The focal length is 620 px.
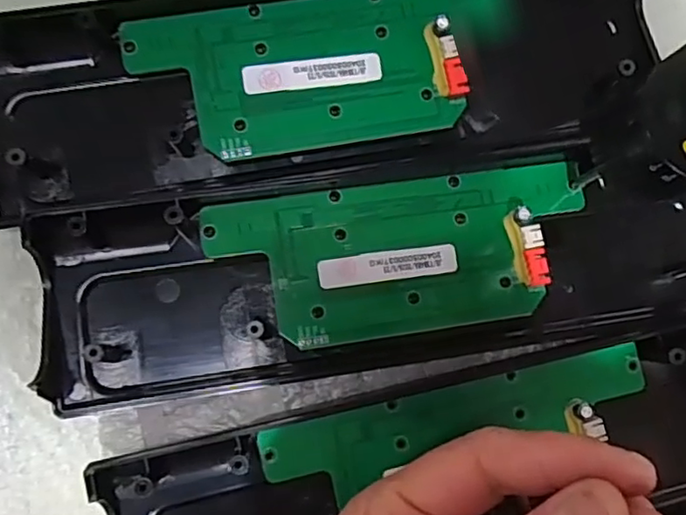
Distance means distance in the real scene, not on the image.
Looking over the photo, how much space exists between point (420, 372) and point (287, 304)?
56 mm

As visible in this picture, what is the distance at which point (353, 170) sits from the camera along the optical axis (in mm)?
227

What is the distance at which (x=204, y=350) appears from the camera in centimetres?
22.1

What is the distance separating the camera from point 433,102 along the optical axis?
0.744 ft

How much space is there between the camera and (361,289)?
0.218 metres

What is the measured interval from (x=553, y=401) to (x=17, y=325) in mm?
191

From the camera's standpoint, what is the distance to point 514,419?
0.220 m

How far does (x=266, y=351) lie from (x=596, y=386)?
0.393 ft

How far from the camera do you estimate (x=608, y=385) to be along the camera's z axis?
0.220 metres

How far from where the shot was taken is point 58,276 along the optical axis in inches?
8.55

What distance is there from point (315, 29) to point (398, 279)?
9.6 cm

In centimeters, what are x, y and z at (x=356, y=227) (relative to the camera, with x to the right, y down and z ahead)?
(0.5, -1.1, 22.2)

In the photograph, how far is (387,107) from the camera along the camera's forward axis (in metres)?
0.227

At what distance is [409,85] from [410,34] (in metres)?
0.019

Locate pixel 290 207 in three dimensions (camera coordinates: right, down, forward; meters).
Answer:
(-0.018, -0.018, 0.222)

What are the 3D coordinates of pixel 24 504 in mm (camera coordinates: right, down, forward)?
(-110, 86, 219)

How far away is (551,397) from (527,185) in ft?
0.255

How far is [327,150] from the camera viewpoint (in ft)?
0.747
